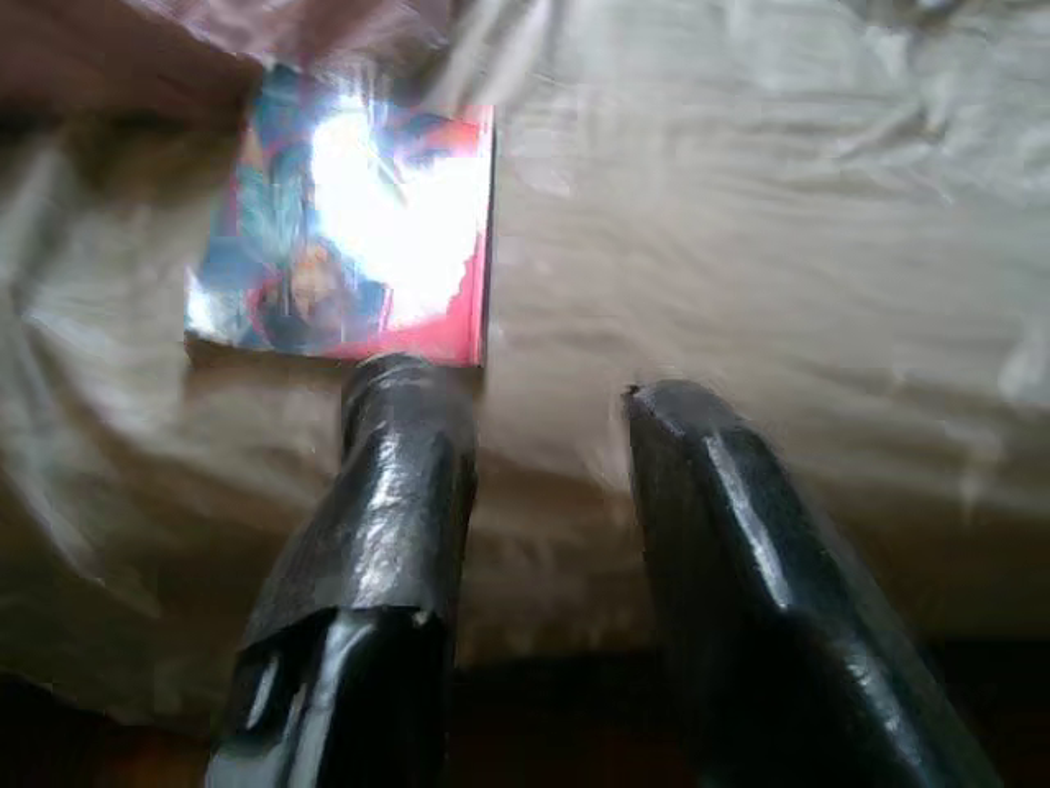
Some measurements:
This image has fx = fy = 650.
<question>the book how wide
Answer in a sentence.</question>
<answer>Edge to edge, the book spans 6.0 inches.</answer>
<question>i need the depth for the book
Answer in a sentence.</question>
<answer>The distance between the lens and the book is 15.1 inches.</answer>
